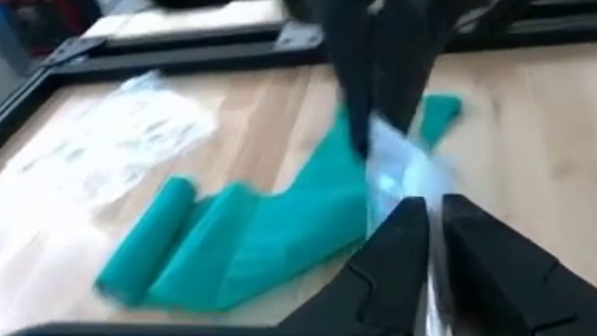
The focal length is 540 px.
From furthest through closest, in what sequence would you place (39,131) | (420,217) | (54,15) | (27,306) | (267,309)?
1. (54,15)
2. (39,131)
3. (27,306)
4. (267,309)
5. (420,217)

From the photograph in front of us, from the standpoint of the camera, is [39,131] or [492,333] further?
[39,131]

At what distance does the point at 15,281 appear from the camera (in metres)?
0.459

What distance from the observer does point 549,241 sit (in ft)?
1.152

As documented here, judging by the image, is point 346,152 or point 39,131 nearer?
point 346,152

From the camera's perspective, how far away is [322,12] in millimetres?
147

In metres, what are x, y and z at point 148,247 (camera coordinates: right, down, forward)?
(-0.105, 0.056, 0.412)

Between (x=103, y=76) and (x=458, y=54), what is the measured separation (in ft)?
1.351

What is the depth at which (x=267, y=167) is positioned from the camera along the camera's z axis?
0.485 meters

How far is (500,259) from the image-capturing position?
0.241 ft

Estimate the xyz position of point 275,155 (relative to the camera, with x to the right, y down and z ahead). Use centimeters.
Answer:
(-1.8, -1.2, 49.4)

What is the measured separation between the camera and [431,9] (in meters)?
0.139

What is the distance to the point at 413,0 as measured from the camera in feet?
0.453

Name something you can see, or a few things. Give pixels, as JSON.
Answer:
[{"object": "clear wrapper", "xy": [408, 178]}]

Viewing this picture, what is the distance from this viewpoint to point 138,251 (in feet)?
1.338

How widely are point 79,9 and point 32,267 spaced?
244.0 centimetres

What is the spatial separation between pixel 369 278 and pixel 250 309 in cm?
32.0

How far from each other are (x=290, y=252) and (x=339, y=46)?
0.250 metres
